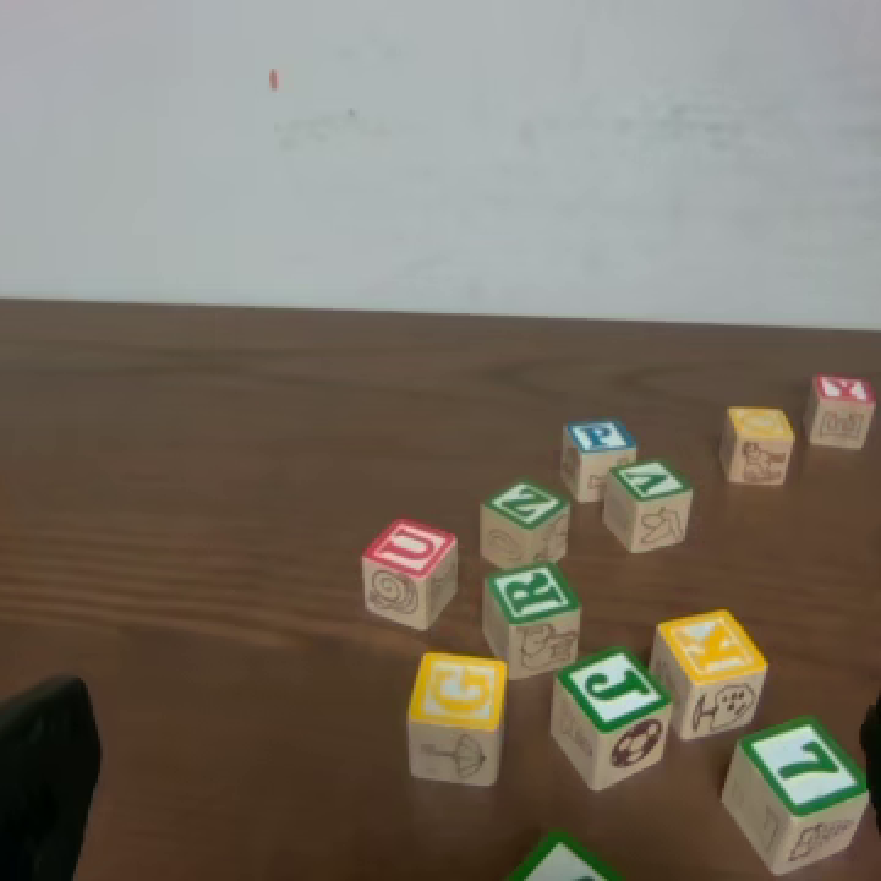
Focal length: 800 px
1. Estimate the yellow block at (x=461, y=683)'s real width, not how big it looks in the image. Give it in meters.
0.030
